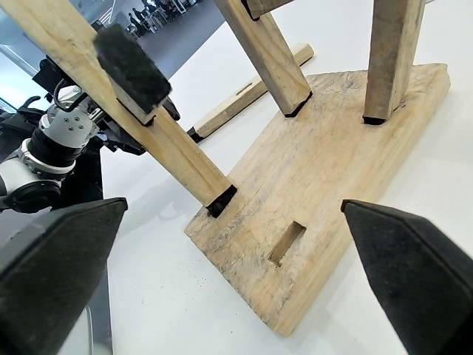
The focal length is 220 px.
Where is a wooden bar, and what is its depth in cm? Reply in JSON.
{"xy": [396, 18], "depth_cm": 12.5}
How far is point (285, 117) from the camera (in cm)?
24.6
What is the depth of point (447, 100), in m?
0.177
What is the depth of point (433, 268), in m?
0.055
